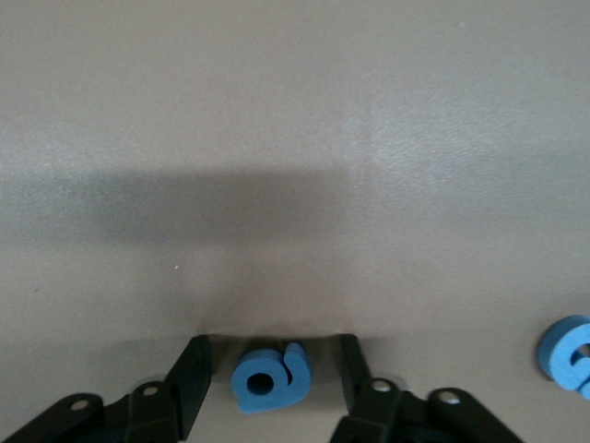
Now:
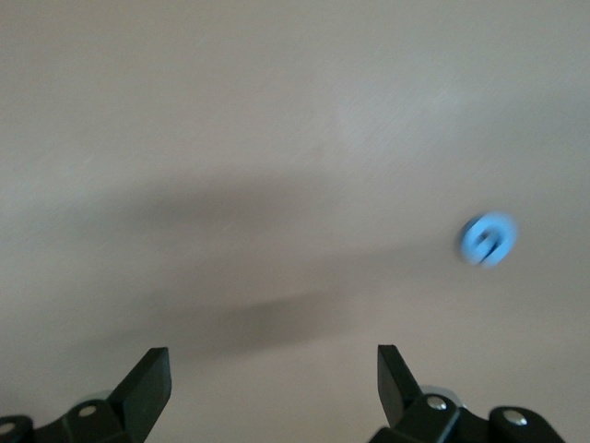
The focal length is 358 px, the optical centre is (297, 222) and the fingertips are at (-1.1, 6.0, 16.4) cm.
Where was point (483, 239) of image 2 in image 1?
[585, 355]
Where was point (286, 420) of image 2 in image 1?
out of view
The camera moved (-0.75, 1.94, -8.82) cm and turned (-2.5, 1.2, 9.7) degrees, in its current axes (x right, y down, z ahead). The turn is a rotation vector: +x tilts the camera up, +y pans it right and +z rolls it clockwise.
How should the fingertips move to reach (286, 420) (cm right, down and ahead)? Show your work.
Same point in image 1: out of view, so can't triangulate
Estimated depth: about 26.1 cm
Right of the camera = (x - centre x) * depth / focal length = (286 - 297) * 26.1 / 358 = -0.8 cm
Down from the camera = (y - centre y) * depth / focal length = (420 - 222) * 26.1 / 358 = 14.4 cm
From the fingertips = (right, down, depth) - fingertips = (-0.8, 14.4, 26.1) - (-1.1, 6.0, 16.4) = (0.3, 8.4, 9.7) cm
Between the fingers? no
